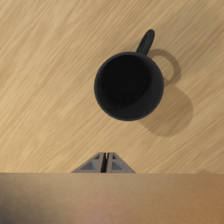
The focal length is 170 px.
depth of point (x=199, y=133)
0.346 meters.
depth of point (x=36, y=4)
0.283 meters.
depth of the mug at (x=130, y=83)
0.314 meters.
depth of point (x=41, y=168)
0.386 meters.
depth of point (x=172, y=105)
0.329 meters.
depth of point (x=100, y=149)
0.365 meters.
